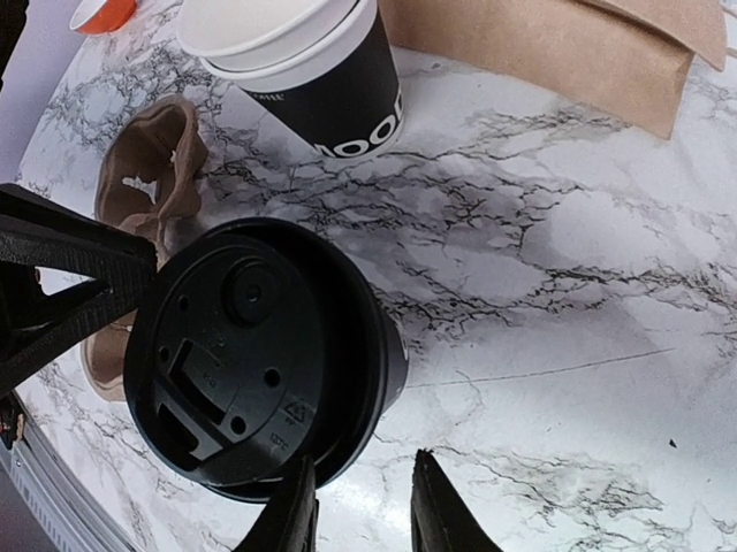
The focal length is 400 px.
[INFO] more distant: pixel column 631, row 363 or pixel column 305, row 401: Pixel column 631, row 363.
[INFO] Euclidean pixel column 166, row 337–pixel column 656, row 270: 23 centimeters.
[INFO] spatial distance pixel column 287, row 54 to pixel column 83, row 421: 34 centimeters.
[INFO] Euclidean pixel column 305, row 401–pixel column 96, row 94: 50 centimeters.
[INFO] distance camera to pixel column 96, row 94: 39 centimeters.
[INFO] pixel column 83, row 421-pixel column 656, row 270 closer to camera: Pixel column 656, row 270.
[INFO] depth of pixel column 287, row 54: 13 centimeters.
